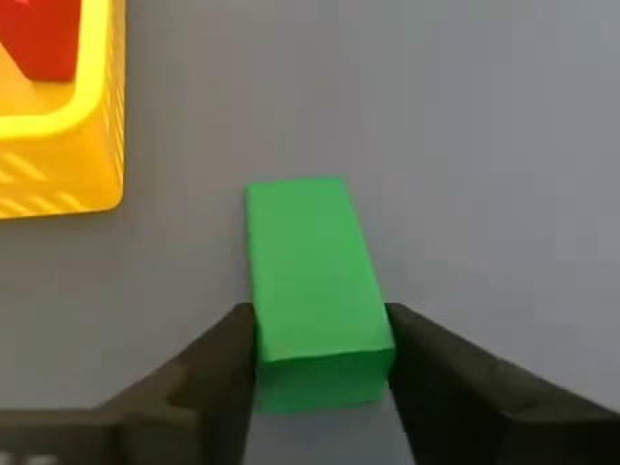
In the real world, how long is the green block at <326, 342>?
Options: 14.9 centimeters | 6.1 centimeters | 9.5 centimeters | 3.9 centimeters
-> 6.1 centimeters
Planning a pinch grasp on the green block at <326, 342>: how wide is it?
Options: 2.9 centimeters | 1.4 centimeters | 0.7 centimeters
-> 2.9 centimeters
